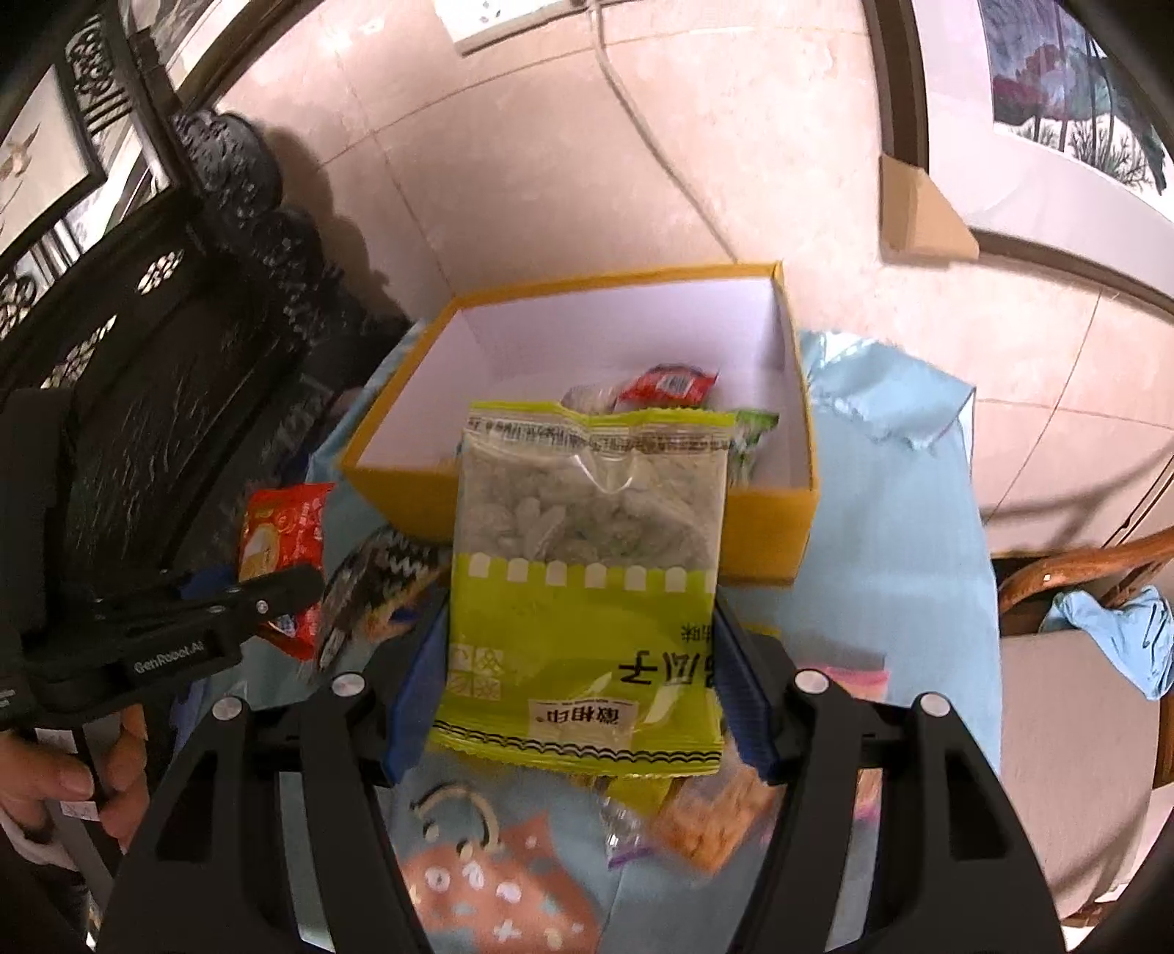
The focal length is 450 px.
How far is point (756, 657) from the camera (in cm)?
8.4
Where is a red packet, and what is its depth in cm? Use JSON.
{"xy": [283, 521], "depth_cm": 17.1}
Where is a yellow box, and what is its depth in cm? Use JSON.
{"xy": [527, 343], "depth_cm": 45.5}
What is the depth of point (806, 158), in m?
0.273
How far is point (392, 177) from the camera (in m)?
0.370
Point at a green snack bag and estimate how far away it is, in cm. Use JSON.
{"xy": [588, 525], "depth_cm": 10.9}
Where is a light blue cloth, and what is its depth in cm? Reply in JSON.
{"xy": [894, 588], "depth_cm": 24.9}
